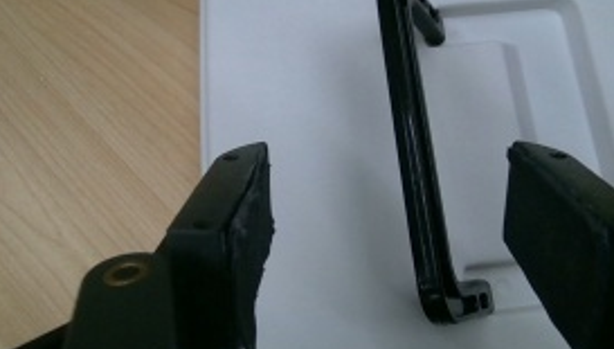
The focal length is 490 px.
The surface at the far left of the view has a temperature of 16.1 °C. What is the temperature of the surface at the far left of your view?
16.1 °C

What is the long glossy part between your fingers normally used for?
It is normally held to lift, carry or pull the thing it is attached to.

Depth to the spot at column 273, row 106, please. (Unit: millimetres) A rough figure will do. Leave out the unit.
178

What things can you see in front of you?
Black handle, white panel, light wooden surface, gripper fingers

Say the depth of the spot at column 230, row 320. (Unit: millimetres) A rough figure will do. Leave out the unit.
74

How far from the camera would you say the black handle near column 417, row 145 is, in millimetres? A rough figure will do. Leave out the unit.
126

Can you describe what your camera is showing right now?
My two dark gripper fingers are open on either side of a glossy black handle on a white panel, with a light wooden surface to the left.

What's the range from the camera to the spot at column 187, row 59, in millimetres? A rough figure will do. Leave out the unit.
212

